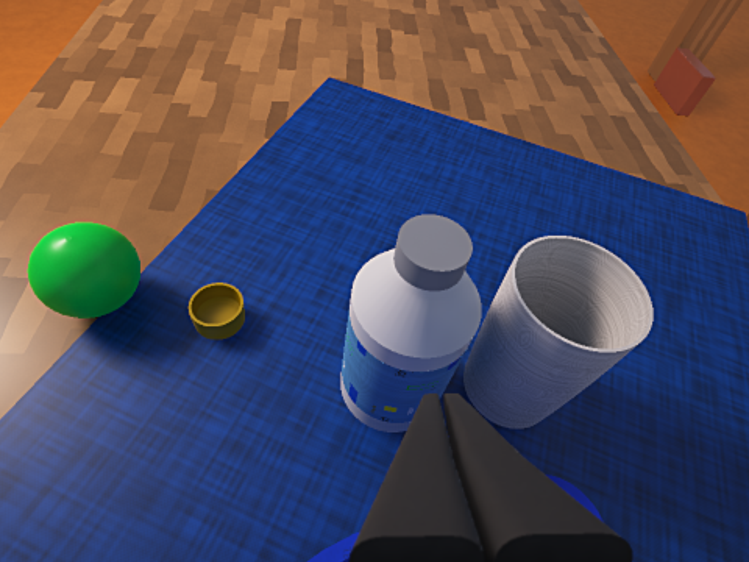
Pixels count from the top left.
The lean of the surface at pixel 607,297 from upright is 1 degree.
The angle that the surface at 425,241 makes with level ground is 0 degrees.
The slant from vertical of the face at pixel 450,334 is 34 degrees.
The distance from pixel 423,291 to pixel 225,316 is 160 mm.
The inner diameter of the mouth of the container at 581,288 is 62 mm.
